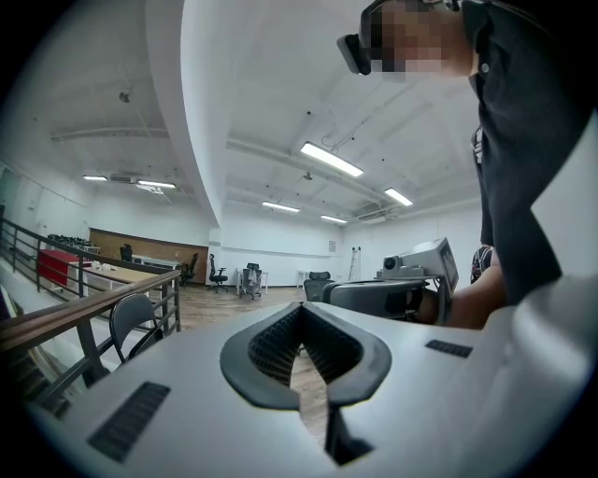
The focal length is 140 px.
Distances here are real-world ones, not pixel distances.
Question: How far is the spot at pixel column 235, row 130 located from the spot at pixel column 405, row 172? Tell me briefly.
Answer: 4.18 meters

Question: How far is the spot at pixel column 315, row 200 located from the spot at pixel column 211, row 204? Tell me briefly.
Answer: 3.53 meters

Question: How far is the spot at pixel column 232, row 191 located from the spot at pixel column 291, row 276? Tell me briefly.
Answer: 3.95 meters

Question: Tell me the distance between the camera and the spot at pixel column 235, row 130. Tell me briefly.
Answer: 2.24 meters, roughly.

